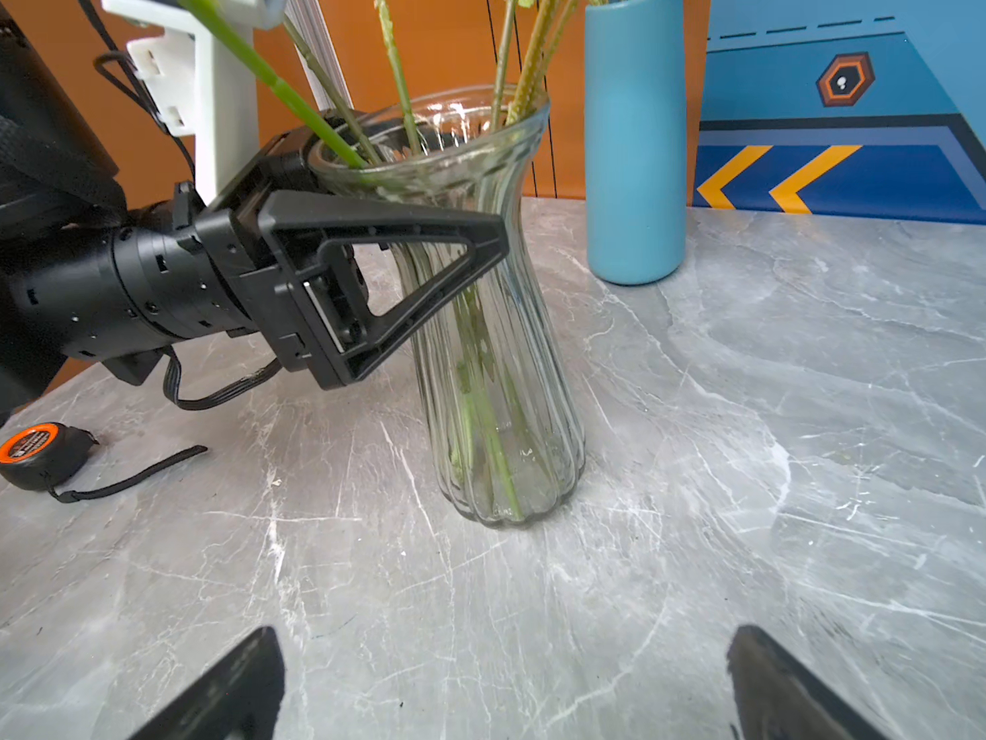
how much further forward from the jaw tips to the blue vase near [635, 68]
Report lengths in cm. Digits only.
34.8
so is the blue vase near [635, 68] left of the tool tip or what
no
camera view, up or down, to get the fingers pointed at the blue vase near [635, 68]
up
